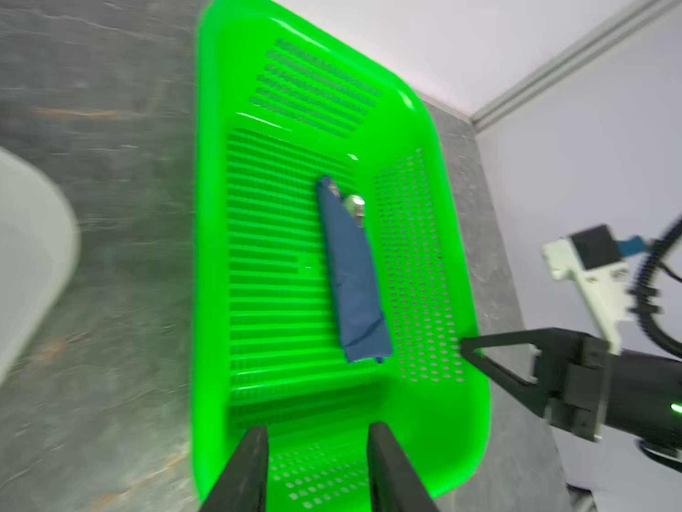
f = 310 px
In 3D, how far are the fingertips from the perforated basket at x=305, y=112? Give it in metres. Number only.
0.324

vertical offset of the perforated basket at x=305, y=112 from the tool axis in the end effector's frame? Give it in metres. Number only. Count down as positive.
-0.079

